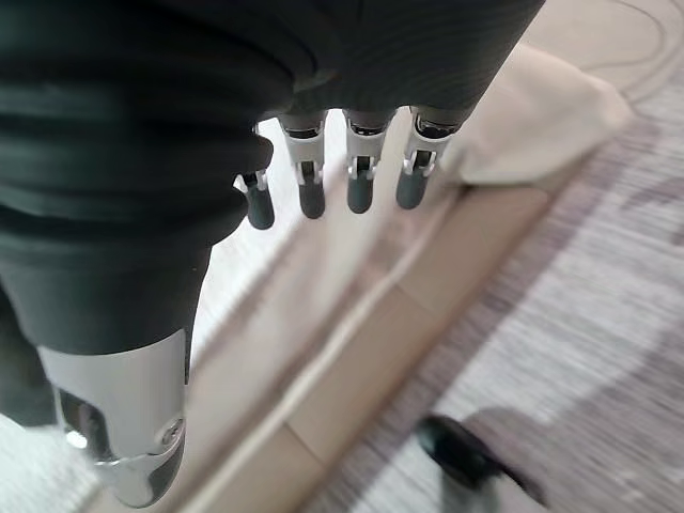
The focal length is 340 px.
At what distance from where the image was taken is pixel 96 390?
0.07 m

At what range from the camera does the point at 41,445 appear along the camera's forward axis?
287 millimetres

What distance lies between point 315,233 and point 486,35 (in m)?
0.26

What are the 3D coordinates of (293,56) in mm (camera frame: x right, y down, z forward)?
(-6, -41, 64)

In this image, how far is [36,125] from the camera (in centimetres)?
4.5

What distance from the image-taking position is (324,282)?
0.36m

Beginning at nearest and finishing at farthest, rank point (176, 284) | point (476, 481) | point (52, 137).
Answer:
point (52, 137), point (176, 284), point (476, 481)

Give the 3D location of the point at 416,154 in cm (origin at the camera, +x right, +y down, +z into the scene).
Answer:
(3.6, -4.7, 13.4)

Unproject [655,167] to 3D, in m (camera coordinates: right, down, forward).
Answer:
(0.630, -0.203, 0.633)

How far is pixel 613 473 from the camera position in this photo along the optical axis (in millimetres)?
488

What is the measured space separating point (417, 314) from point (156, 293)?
38.7cm

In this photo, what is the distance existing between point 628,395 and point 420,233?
0.43m

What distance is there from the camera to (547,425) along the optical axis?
537mm

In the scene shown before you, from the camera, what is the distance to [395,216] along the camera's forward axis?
15.59 inches

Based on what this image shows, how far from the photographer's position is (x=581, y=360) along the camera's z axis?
0.56 meters

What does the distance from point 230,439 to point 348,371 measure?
0.16 m

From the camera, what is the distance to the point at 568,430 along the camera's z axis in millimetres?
526

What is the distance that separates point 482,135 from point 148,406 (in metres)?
0.43

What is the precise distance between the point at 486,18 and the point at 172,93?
6.4 centimetres

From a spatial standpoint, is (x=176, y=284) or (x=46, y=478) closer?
(x=176, y=284)

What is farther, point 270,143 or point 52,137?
point 270,143

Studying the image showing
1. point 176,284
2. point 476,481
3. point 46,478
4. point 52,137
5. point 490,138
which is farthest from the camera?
point 476,481
